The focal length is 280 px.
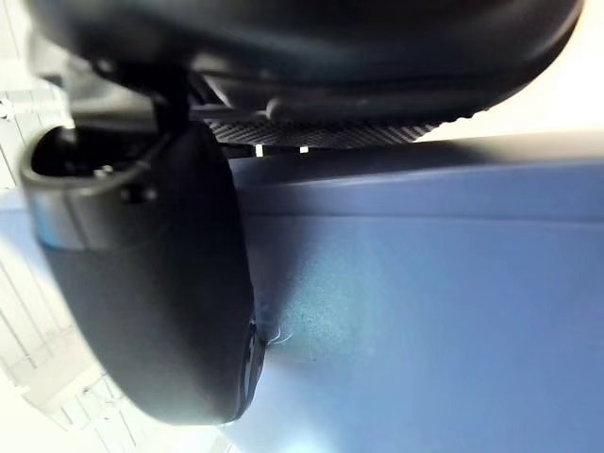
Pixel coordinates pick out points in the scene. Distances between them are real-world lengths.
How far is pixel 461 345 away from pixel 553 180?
3.7 centimetres

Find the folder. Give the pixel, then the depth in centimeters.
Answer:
(425, 312), 5.9 centimeters

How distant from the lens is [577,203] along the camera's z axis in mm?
43

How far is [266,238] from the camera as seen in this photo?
0.07 m

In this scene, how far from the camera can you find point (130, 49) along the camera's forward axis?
4.3 cm

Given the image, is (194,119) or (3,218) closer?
(194,119)

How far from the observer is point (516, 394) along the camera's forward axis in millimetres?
63

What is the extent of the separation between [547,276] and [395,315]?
0.03 metres

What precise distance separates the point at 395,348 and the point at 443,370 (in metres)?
0.01

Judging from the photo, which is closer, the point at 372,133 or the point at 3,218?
the point at 372,133

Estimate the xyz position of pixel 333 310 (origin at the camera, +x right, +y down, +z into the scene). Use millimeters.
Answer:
(6, 19, 67)

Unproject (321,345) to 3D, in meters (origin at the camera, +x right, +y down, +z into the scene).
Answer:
(0.003, 0.031, 0.075)

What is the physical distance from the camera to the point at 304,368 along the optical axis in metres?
0.08

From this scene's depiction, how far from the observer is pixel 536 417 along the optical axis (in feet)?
0.21

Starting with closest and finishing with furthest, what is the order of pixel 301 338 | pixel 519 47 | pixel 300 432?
pixel 519 47 < pixel 301 338 < pixel 300 432

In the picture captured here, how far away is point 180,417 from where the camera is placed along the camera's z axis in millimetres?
68

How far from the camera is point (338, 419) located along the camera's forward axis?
89 millimetres

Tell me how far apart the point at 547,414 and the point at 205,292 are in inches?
3.18
